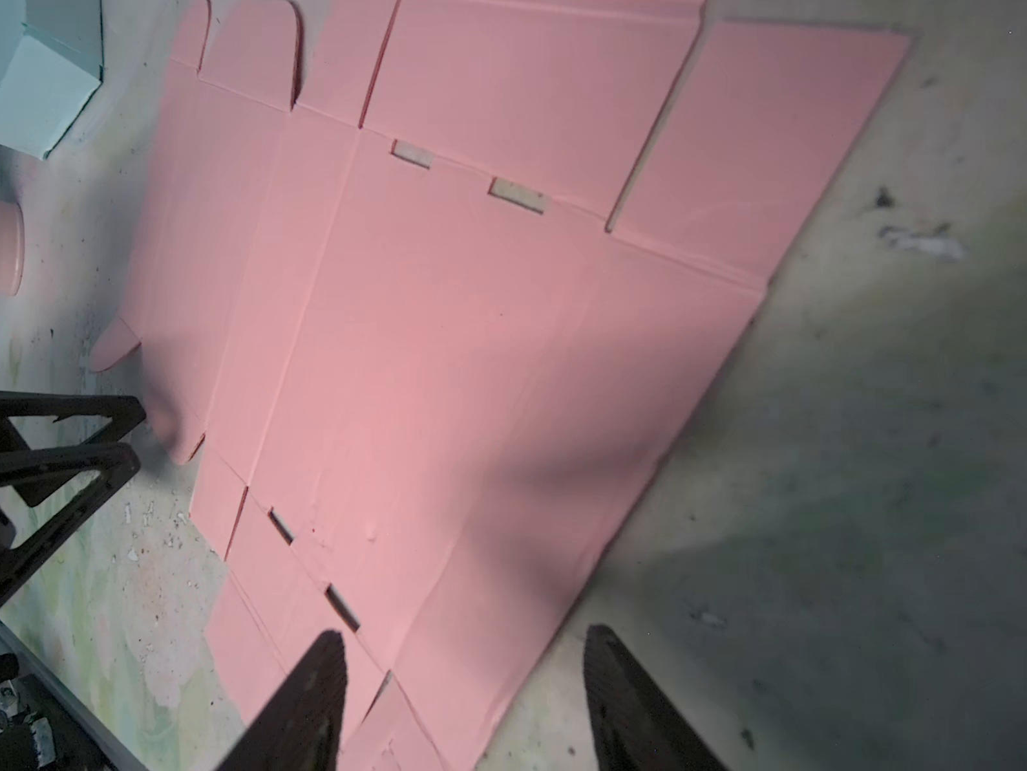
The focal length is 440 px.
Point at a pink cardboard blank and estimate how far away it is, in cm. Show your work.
Pixel: (781, 93)
Endpoints: (679, 95), (834, 172)
Apparent span = sqrt((834 - 679)^2 + (172 - 95)^2) = 173 px
True span ≈ 3.5 cm
Distance from the camera = focal length * true span / apparent span = 440 * 3.5 / 173 = 8.9 cm
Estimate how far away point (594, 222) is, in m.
0.111
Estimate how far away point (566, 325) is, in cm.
11.5
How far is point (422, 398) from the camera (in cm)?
14.3
